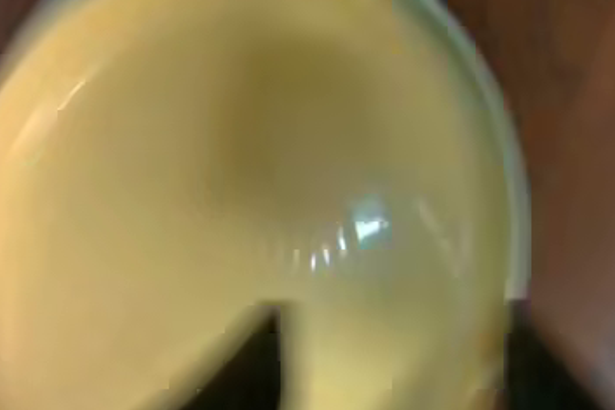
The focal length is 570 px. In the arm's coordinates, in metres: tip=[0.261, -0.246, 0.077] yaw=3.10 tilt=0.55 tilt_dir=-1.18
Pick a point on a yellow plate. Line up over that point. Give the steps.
Yellow plate: at (202, 163)
Where the gripper would land: (457, 272)
Error right in the image ~ -0.083 m
Error up in the image ~ 0.035 m
Image right, in the arm's axes = (cos(yaw), sin(yaw)) = (cos(3.10), sin(3.10)) = (-0.999, 0.042)
Image up, in the arm's axes = (-sin(yaw), cos(yaw)) = (-0.042, -0.999)
Move = error right * image right + error up * image up = -0.083 * (-0.999, 0.042) + 0.035 * (-0.042, -0.999) = (0.081, -0.038) m
New position = tip + move = (0.261, -0.246) + (0.081, -0.038) = (0.342, -0.284) m
Length of the move = sqrt(0.081**2 + (-0.038)**2) = 0.089 m
Lined up already (within 0.02 m)? 0.089 >= 0.02, so no
